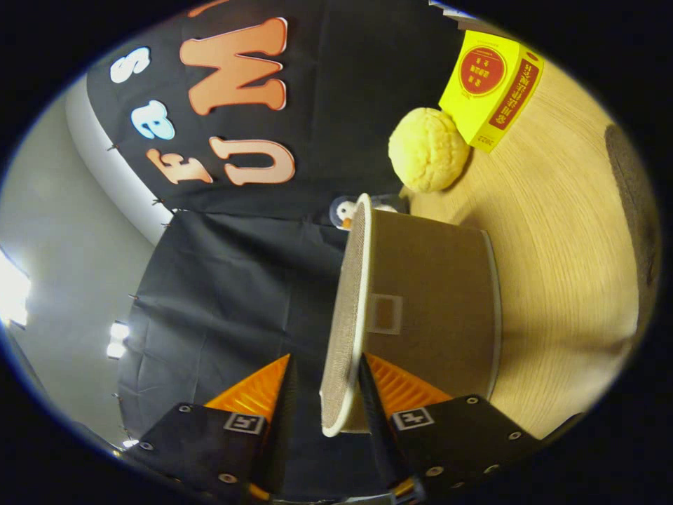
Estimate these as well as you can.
[request] Work out how far the round brown fabric storage box at (x=431, y=294) is from the camera's viewpoint. (Unit: metres) Leave out the unit.
[reply] 0.187
[request] Work out how far the yellow bumpy ball at (x=430, y=149) is from the camera's viewpoint. (Unit: metres) Leave out the unit.
[reply] 0.280
[request] Work out how far the small penguin toy at (x=345, y=210) is from the camera's viewpoint. (Unit: metres) Leave out the unit.
[reply] 0.558
